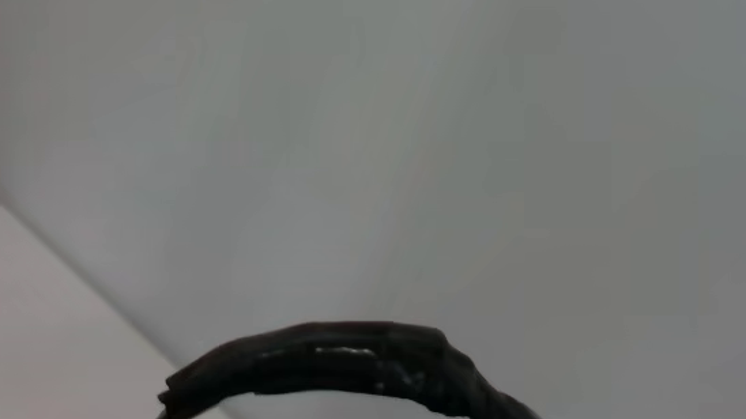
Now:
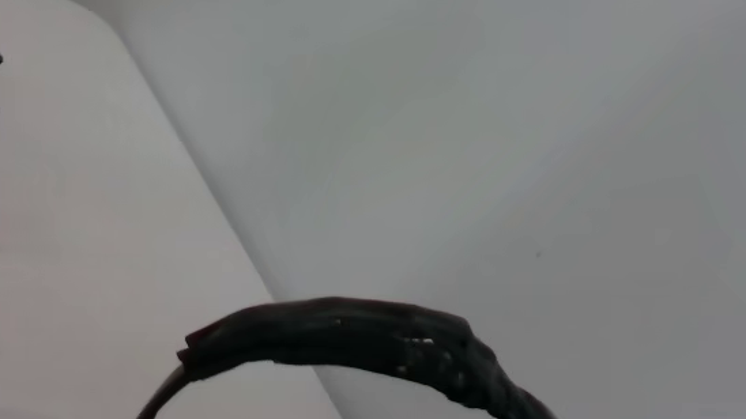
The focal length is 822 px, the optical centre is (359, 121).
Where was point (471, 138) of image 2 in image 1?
[330, 190]
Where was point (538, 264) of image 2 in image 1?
[424, 285]
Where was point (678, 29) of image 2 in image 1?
[458, 27]
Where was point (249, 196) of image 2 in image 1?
[167, 319]
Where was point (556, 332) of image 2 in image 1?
[460, 343]
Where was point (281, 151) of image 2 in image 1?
[179, 266]
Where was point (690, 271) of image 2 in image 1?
[545, 241]
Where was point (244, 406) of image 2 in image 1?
out of view
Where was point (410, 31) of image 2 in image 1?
[248, 112]
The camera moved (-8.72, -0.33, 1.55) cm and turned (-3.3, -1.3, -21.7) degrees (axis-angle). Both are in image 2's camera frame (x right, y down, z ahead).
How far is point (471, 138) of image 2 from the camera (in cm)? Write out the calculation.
Match in image 1: (330, 190)
Lens distortion: small
With the camera's turn undone = (330, 190) rotated by (3.3, 1.3, 21.7) degrees = (334, 132)
Parallax in x = 334 - 471 = -137 px
Pixels from centre = 334 - 359 = -25 px
Depth = (focal length * move right - pixels from centre * move ahead) / parallax = (822 * (-8.72) - (-25) * 1.55) / (-137) = (-7167.84 - (-38.75)) / (-137) = -7129.09 / (-137) = 52.0 cm
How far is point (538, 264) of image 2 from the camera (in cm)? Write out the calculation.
Match in image 1: (424, 285)
Lens distortion: small
With the camera's turn undone = (424, 285) rotated by (3.3, 1.3, 21.7) degrees = (386, 253)
Parallax in x = 386 - 538 = -152 px
Pixels from centre = 386 - 359 = 27 px
Depth = (focal length * move right - pixels from centre * move ahead) / parallax = (822 * (-8.72) - 27 * 1.55) / (-152) = (-7167.84 - 41.85) / (-152) = -7209.69 / (-152) = 47.4 cm
